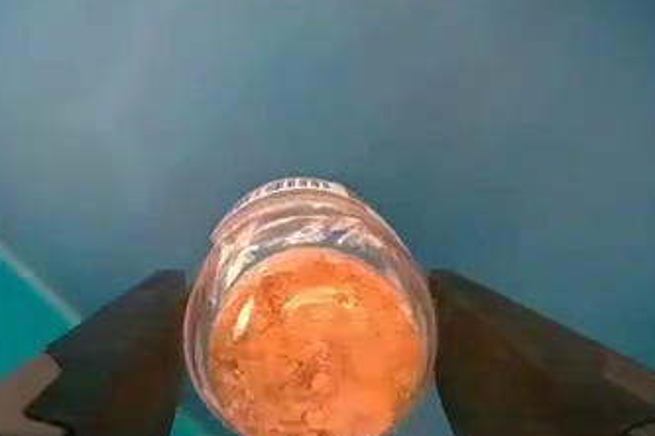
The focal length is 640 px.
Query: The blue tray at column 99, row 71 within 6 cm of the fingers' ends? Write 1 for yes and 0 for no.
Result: 0
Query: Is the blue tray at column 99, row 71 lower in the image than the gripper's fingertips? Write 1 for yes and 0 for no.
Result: 0
